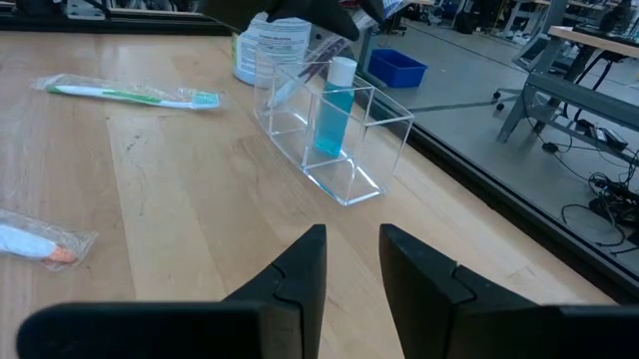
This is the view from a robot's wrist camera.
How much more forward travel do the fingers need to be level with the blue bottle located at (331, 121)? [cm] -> 21.8 cm
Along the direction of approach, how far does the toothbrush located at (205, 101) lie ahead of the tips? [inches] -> 11.0 in
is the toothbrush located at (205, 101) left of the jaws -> yes
